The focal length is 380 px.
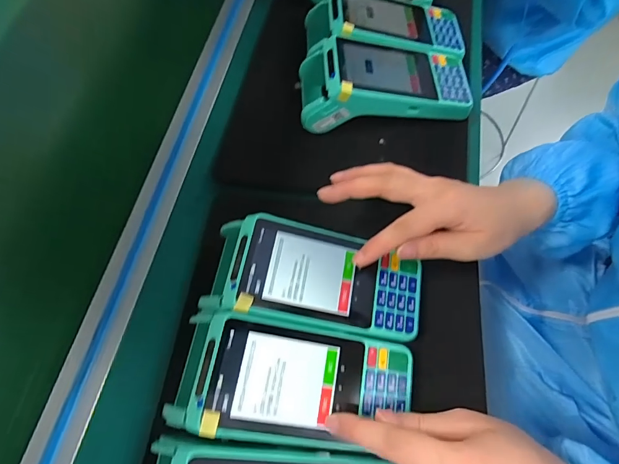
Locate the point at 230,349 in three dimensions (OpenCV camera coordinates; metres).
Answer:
(-0.052, 0.079, 0.257)

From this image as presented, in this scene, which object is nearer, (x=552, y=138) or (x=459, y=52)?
(x=459, y=52)

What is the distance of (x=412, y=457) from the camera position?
0.654 ft

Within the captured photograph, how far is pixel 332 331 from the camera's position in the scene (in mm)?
274

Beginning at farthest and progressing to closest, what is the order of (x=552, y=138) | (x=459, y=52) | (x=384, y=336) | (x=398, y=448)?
(x=552, y=138) > (x=459, y=52) > (x=384, y=336) > (x=398, y=448)

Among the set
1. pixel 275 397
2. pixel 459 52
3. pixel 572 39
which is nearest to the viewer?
pixel 275 397

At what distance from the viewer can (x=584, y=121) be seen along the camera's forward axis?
0.351 metres

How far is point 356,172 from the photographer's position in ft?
0.954

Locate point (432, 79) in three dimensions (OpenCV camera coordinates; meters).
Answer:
(0.122, -0.151, 0.364)

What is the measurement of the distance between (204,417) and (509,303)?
349mm

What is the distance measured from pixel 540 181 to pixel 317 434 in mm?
263

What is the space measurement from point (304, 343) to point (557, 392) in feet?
0.855

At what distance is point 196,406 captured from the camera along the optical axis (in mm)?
242

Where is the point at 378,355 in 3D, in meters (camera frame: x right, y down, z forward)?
(0.051, 0.091, 0.273)

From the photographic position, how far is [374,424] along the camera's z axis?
0.712ft

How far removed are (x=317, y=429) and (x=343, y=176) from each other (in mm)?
180

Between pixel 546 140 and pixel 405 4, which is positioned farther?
pixel 546 140

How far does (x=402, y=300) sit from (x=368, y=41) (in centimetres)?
25.7

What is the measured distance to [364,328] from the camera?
27.9 centimetres

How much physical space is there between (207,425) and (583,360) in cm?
33.3

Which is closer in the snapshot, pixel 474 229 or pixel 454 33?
pixel 474 229

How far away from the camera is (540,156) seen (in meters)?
0.318

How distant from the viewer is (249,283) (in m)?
0.273
